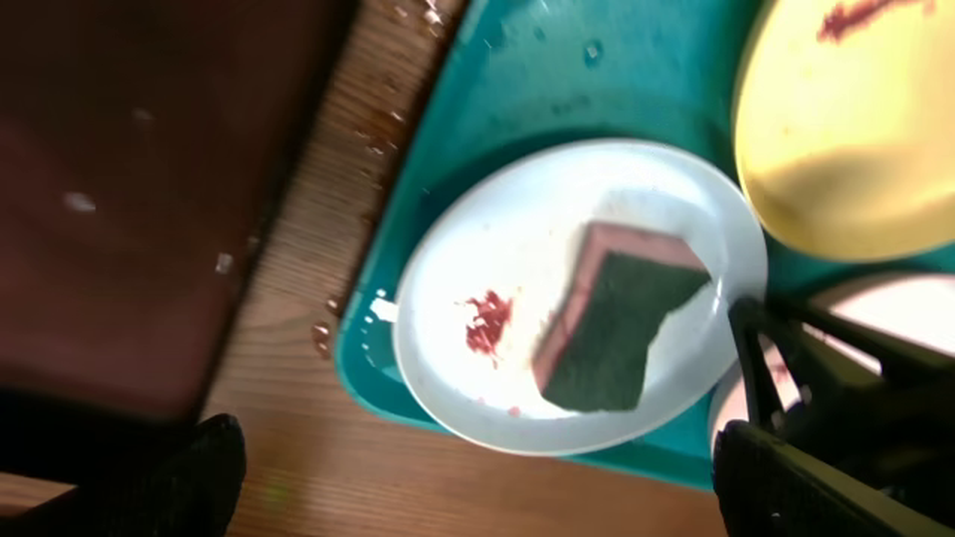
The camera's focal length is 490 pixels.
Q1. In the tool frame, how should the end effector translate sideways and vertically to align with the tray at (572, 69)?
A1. Right by 3.9 centimeters / up by 5.9 centimeters

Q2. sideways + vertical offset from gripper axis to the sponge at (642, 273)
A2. Right by 7.4 centimeters / down by 2.5 centimeters

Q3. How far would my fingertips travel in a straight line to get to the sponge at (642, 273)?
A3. Around 14.7 centimeters

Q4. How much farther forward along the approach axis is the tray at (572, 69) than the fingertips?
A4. Around 14.4 centimeters

